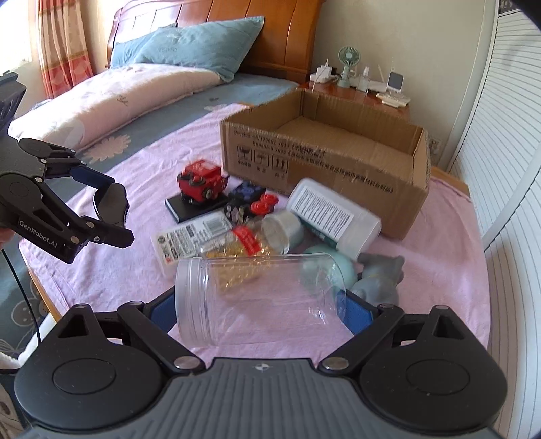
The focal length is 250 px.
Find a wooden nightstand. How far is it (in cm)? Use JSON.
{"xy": [329, 89], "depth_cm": 91.4}
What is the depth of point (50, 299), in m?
0.187
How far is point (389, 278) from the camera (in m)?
0.183
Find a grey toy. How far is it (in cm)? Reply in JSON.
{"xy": [382, 273], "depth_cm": 18.9}
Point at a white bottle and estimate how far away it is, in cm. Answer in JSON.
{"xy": [346, 226], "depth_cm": 20.3}
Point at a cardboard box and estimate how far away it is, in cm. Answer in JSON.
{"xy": [361, 151], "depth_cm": 38.1}
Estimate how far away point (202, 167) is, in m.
0.285
